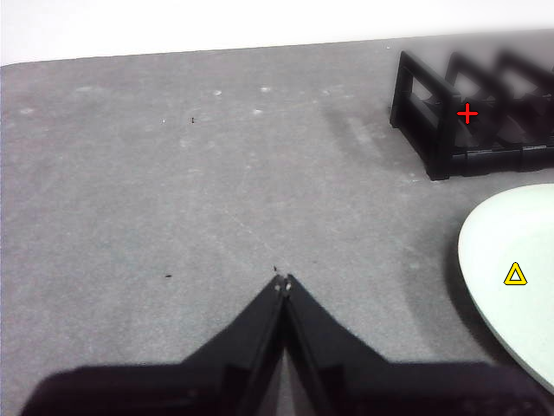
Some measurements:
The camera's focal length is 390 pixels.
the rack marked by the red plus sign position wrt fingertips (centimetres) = right: 17.8, up: 2.4, forward: 27.4
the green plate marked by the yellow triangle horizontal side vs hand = right
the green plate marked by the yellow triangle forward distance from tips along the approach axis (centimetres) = 10.5
